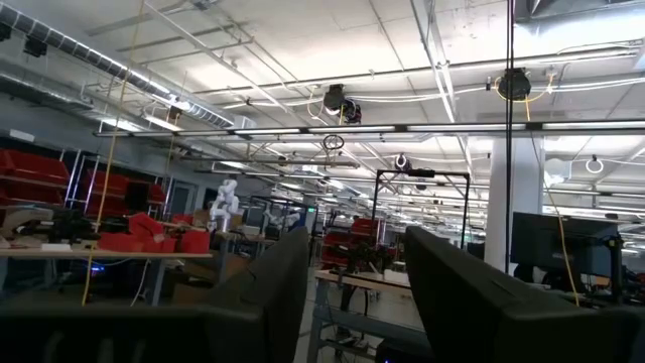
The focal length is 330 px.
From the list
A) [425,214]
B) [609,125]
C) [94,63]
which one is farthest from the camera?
[425,214]

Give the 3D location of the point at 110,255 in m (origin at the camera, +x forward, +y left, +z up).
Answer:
(2.205, 1.453, -0.492)

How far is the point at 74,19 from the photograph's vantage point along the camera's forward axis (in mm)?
3338

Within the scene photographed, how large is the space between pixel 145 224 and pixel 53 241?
1.941 feet

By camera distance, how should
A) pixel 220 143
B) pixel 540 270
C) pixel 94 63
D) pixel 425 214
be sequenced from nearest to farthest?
pixel 540 270 < pixel 94 63 < pixel 425 214 < pixel 220 143

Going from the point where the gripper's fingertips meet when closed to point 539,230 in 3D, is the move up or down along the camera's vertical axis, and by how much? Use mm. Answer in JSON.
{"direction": "down", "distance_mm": 307}

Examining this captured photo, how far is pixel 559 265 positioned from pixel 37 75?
549.8cm

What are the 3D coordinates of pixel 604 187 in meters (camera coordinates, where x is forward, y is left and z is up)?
(4.618, -4.017, -0.052)

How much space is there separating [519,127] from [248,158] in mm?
3804

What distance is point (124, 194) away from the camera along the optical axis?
13.202ft

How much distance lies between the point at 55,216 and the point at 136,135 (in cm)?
279.9

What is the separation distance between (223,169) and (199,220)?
1.951 m

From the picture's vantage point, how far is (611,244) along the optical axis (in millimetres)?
2000

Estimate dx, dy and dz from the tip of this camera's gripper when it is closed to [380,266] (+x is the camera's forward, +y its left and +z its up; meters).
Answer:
(2.745, -0.488, -0.710)

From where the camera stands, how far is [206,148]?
17.406ft

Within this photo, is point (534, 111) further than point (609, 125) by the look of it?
Yes

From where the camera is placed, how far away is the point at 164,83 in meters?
4.274

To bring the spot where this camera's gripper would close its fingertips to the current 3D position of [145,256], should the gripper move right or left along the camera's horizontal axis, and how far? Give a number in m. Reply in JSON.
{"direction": "left", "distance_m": 1.368}

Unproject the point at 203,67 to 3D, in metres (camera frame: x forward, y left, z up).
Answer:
(3.976, 1.474, 1.424)

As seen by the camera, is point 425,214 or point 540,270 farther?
point 425,214

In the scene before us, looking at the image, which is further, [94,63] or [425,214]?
[425,214]

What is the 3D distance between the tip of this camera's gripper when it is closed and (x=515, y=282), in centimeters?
5.2

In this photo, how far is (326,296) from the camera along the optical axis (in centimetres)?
272.1

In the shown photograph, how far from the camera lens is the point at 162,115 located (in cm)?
492.4

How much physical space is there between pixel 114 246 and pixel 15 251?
0.580 metres

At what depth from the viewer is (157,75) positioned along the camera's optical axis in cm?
421.9

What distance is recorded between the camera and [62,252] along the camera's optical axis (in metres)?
2.036
